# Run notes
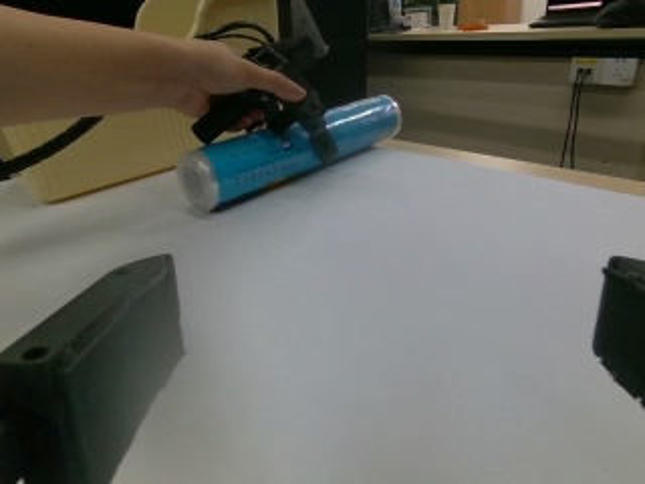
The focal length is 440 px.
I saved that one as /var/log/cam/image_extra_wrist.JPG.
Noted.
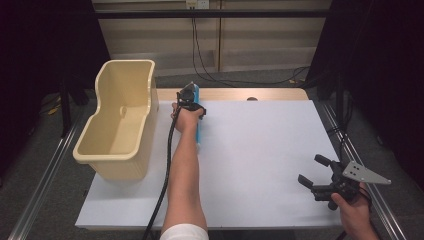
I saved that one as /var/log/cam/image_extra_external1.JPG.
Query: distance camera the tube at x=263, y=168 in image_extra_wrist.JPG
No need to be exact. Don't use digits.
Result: Forty-three centimetres
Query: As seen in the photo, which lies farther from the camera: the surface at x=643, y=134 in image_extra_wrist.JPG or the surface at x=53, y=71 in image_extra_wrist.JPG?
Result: The surface at x=643, y=134 in image_extra_wrist.JPG
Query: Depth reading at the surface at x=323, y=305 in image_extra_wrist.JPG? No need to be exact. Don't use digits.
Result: Twenty-seven centimetres
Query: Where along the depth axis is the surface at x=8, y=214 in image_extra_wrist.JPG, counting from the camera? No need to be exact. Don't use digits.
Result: Forty-seven centimetres
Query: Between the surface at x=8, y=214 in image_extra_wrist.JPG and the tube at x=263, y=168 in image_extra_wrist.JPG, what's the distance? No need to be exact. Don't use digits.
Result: Twenty-seven centimetres
